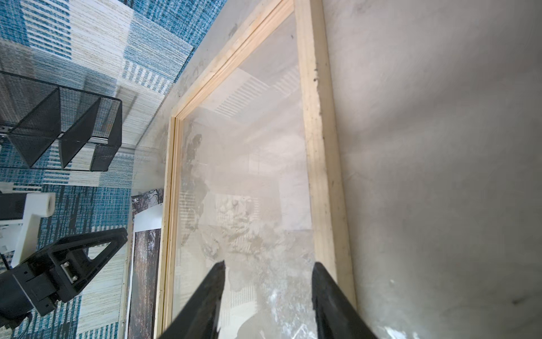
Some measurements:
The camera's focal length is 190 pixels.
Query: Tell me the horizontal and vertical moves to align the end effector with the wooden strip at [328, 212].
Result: 40 mm right and 8 mm up
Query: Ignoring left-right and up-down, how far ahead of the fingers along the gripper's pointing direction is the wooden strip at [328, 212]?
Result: 35 mm
